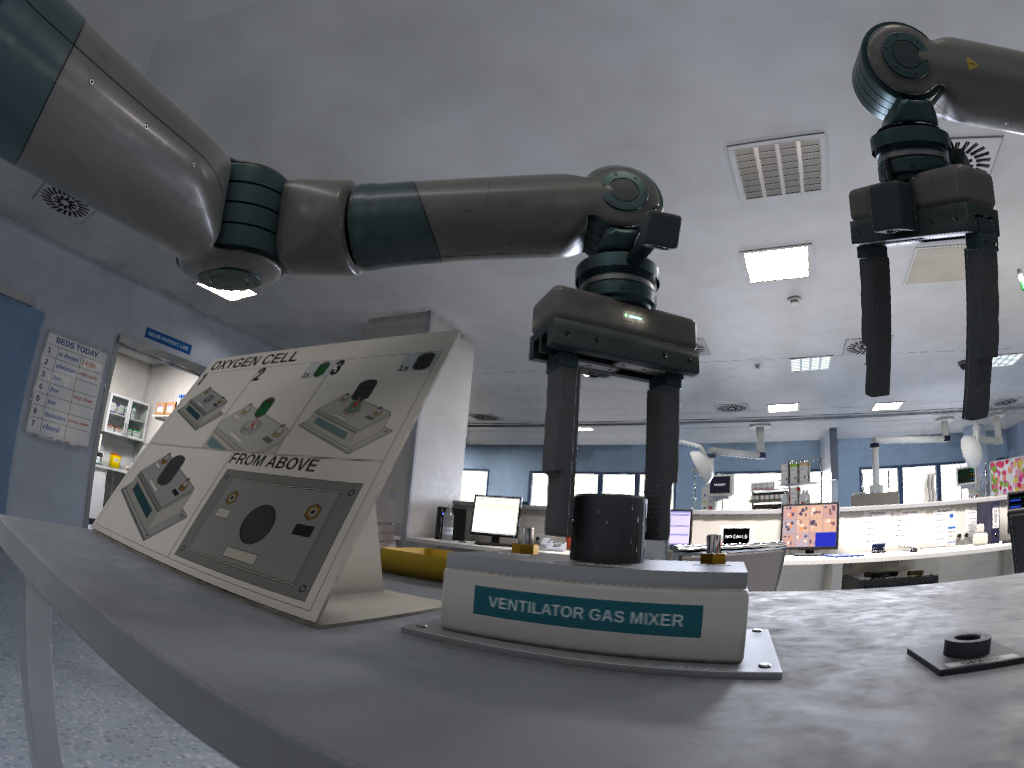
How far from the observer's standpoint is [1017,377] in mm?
4645

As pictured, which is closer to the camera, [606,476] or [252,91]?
[252,91]

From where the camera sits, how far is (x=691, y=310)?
4.195 m

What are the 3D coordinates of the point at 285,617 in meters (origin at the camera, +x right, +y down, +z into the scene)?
(-0.158, 0.163, 0.316)

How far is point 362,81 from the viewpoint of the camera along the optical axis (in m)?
2.041

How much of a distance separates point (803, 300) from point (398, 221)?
418.3 centimetres

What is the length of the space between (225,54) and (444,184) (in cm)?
229.0

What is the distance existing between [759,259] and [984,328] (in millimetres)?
3407

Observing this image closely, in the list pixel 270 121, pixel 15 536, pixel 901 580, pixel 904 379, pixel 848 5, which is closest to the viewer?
pixel 15 536

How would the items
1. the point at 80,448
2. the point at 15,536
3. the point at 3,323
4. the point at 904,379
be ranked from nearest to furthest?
the point at 15,536, the point at 3,323, the point at 80,448, the point at 904,379

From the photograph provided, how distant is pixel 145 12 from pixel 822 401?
8094 mm

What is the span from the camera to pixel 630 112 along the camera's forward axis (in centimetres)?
214.8

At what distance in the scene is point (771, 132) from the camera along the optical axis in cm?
210.2

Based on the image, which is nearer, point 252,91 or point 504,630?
point 504,630

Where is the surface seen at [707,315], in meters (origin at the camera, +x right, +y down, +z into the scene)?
(1.683, -0.590, 4.256)

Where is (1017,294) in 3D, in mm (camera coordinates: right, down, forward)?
(4284, -758, 2896)

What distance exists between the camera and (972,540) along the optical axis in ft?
9.444

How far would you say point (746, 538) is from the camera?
3.537m

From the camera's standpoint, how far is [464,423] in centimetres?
514.8

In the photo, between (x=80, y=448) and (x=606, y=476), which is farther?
(x=606, y=476)

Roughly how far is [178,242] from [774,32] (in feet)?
7.162

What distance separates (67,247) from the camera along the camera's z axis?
3458 millimetres

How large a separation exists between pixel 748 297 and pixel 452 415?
9.407ft
